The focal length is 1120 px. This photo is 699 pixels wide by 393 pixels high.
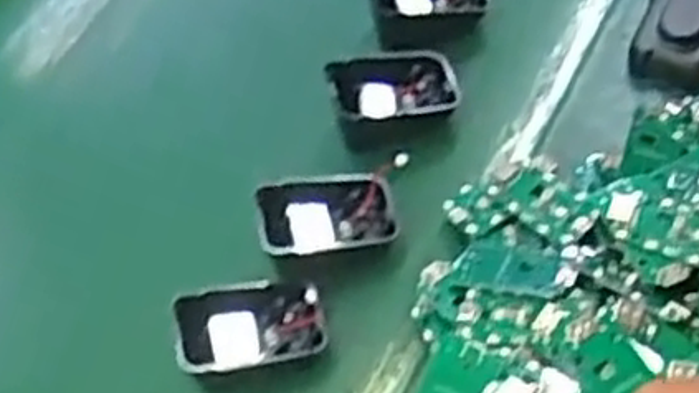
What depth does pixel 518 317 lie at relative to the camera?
53.2cm

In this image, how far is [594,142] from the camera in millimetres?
604

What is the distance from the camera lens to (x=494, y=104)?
65.0 cm

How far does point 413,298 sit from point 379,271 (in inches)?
0.90

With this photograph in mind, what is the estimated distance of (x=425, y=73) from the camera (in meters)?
0.637

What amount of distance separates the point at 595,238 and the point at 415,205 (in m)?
0.098

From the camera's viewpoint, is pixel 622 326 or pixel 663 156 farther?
pixel 663 156

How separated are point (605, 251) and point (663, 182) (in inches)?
2.03

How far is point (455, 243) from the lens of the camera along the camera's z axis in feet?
1.892

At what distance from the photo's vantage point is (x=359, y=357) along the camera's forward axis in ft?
1.850

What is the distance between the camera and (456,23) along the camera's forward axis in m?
0.647

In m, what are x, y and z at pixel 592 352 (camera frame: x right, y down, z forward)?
(0.111, 0.071, 0.501)

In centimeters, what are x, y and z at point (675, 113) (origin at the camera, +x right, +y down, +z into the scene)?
(17.7, -4.6, 59.9)

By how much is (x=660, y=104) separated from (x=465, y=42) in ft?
0.391

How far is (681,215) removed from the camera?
0.540m

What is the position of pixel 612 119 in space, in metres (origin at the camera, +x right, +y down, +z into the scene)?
(0.147, -0.044, 0.619)

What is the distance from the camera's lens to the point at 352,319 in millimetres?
569

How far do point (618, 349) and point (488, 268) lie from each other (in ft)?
0.283

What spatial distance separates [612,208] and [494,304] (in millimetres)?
77
